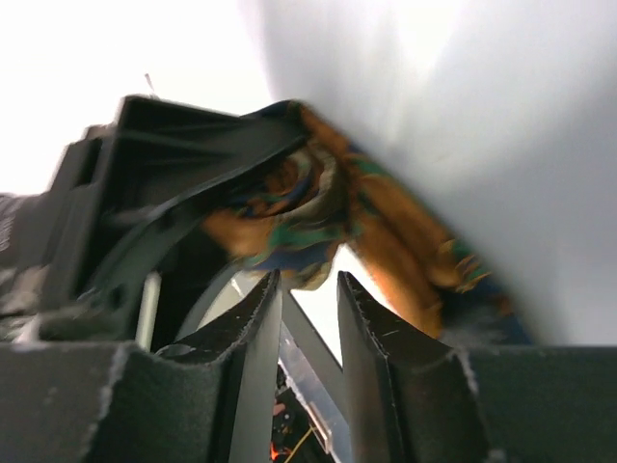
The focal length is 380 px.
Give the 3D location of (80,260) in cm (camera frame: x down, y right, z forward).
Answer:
(1.1, -7.3, 11.9)

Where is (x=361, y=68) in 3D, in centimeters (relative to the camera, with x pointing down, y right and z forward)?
(-5.6, 1.8, 13.4)

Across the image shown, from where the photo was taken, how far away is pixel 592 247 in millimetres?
86

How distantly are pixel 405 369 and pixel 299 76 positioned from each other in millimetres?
160

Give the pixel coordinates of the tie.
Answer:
(308, 217)

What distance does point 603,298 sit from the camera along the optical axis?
89mm

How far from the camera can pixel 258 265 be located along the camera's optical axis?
0.16 meters

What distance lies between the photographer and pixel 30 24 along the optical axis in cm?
58.7

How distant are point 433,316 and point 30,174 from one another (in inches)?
33.34

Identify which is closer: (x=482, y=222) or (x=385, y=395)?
(x=385, y=395)

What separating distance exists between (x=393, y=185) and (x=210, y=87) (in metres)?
0.25

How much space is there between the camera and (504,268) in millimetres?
114

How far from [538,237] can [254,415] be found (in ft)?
0.27

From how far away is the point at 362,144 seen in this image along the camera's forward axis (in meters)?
0.15

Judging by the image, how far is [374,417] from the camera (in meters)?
0.06

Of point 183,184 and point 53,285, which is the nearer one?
point 53,285

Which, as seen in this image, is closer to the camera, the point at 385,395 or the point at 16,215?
the point at 385,395

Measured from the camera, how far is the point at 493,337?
4.60 inches
